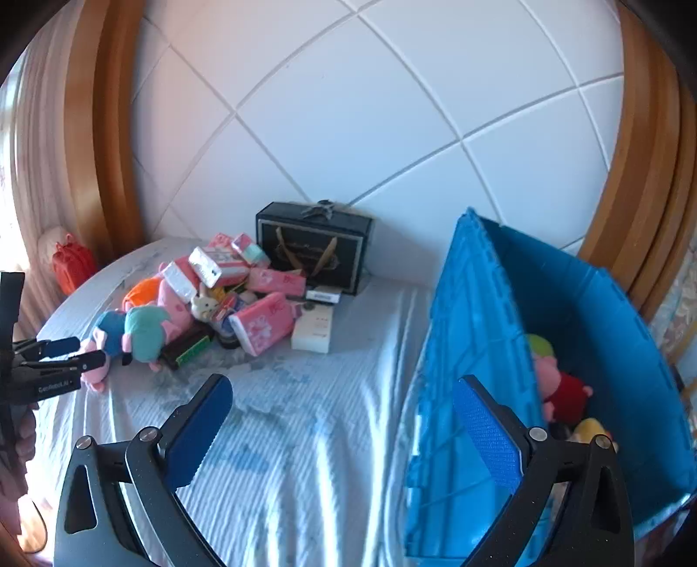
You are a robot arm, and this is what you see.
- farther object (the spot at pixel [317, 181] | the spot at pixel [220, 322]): spot at pixel [317, 181]
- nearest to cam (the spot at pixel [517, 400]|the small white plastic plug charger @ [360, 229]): not visible
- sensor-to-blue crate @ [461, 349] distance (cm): 28
